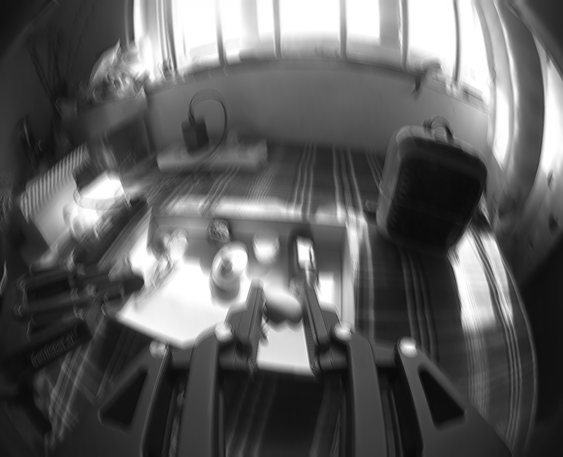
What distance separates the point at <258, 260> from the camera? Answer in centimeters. 22.5
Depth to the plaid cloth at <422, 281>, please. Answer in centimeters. 19.4
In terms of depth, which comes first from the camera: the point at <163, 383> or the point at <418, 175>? point at <163, 383>
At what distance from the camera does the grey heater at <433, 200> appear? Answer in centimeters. 17.4
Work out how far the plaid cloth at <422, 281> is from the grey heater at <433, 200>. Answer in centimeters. 8.7
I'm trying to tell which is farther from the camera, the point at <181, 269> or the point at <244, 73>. point at <244, 73>
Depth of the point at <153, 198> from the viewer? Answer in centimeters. 33.8
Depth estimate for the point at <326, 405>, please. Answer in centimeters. 12.1
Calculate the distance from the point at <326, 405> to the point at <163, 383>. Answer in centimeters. 12.9
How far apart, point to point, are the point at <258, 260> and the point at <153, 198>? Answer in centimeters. 25.1
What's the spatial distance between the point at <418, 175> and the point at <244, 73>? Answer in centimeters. 43.1
